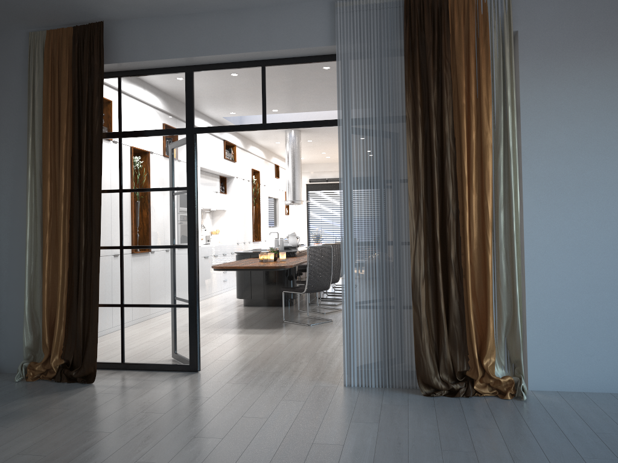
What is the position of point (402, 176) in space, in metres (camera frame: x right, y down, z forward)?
(0.72, -0.32, 4.13)

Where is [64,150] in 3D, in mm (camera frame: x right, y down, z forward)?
(-2099, -578, 4601)

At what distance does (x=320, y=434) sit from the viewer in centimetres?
320

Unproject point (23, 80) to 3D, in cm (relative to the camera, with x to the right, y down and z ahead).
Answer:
(-256, -123, 480)

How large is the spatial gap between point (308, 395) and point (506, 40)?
3.02 metres

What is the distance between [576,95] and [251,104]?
8.44ft

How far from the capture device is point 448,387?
3873mm

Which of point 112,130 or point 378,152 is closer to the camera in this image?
point 378,152

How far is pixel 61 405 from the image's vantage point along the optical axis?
384 cm

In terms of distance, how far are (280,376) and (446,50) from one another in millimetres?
2931

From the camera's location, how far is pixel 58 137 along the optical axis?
4642 mm

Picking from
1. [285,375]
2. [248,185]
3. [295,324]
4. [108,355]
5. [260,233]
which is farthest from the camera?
[260,233]

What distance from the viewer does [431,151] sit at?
398 centimetres

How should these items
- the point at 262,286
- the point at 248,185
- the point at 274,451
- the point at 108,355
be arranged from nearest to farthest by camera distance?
the point at 274,451 → the point at 108,355 → the point at 262,286 → the point at 248,185

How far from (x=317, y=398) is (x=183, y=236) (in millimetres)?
1853

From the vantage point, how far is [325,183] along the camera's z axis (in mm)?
17348

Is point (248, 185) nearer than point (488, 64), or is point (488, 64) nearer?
point (488, 64)

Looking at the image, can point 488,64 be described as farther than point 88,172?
No

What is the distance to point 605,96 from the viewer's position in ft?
12.9

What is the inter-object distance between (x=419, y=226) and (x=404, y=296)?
22.5 inches

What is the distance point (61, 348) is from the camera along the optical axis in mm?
4536

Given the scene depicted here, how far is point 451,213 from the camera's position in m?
3.99

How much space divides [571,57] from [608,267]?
157cm
